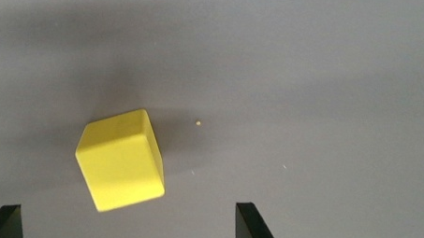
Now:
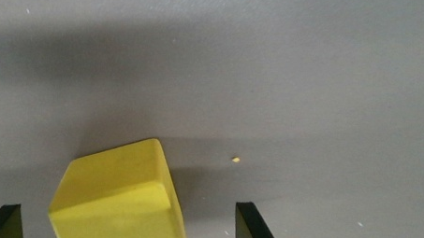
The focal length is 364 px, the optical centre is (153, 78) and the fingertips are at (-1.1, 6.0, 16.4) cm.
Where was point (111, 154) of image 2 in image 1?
[113, 120]
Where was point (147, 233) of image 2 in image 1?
[137, 165]
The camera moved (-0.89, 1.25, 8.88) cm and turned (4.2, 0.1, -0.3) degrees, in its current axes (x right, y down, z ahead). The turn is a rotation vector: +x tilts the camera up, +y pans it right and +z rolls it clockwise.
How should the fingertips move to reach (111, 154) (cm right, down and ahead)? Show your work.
In image 1: (113, 120)
Lens distortion: small
Corrected for the turn = (113, 120) rotated by (-4.2, -0.1, 0.3) degrees = (112, 147)
Disparity in y = 147 - 154 = -7 px, too small to triangulate
Estimated depth ≈ 18.3 cm
Right of the camera = (x - centre x) · depth / focal length = (111 - 153) · 18.3 / 364 = -2.1 cm
Down from the camera = (y - centre y) · depth / focal length = (154 - 78) · 18.3 / 364 = 3.8 cm
Offset = (right, down, depth) - fingertips = (-2.1, 3.8, 18.3) - (-1.1, 6.0, 16.4) = (-1.0, -2.2, 1.9) cm
Between the fingers? no
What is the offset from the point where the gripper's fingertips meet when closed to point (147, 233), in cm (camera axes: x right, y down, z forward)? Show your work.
In image 1: (137, 165)
Lens distortion: small
Corrected for the turn = (137, 165) rotated by (-4.2, -0.1, 0.3) degrees = (135, 194)
Disparity in y = 194 - 233 = -39 px
Pixels from centre = 194 - 78 = 116 px
Depth = (focal length · move down - pixels from centre · move ahead) / disparity = (364 · 1.25 - 116 · 8.88) / (-39) = (455 - 1030.08) / (-39) = -575.08 / (-39) = 14.7 cm
Right of the camera = (x - centre x) · depth / focal length = (147 - 153) · 14.7 / 364 = -0.2 cm
Down from the camera = (y - centre y) · depth / focal length = (233 - 78) · 14.7 / 364 = 6.3 cm
Offset = (right, down, depth) - fingertips = (-0.2, 6.3, 14.7) - (-1.1, 6.0, 16.4) = (0.9, 0.3, -1.7) cm
Between the fingers? yes
